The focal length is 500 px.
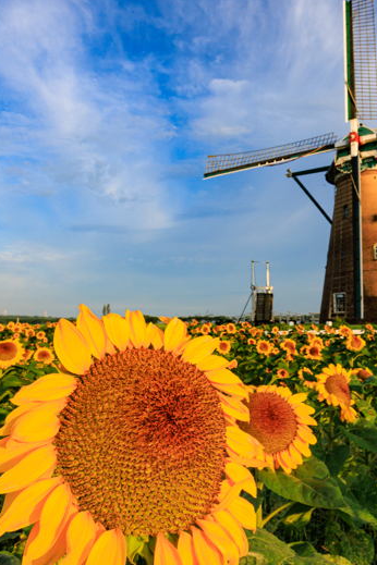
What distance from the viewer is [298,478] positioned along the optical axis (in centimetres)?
212

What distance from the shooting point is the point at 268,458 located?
202 cm

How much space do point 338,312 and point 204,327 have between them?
1757 centimetres

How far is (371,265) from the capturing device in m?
23.7

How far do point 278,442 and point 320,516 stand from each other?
2.09 meters

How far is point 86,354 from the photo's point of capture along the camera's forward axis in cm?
113

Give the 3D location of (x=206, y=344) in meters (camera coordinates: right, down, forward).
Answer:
(0.05, 0.15, 1.28)

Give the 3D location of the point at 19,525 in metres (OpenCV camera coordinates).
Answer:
(-0.29, 0.43, 0.98)

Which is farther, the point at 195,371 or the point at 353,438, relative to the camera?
the point at 353,438

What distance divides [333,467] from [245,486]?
1832 millimetres

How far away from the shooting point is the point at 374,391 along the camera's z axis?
4678 millimetres

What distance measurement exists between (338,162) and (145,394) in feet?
87.5

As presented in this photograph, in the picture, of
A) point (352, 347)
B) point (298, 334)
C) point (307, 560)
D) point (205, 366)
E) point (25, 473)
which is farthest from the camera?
point (298, 334)

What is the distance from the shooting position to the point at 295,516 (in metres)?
2.29

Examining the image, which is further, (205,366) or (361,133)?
(361,133)

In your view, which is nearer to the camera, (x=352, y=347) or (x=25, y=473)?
(x=25, y=473)

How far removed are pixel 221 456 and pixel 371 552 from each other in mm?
1896

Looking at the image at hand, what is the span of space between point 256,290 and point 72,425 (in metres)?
32.3

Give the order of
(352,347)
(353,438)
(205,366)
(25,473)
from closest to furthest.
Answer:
(25,473) < (205,366) < (353,438) < (352,347)

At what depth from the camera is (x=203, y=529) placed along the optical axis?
1.07 meters

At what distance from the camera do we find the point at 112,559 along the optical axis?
0.99m

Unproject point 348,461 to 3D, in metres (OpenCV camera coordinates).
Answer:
(0.98, 1.09, 3.02)

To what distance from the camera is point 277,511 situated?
84.1 inches
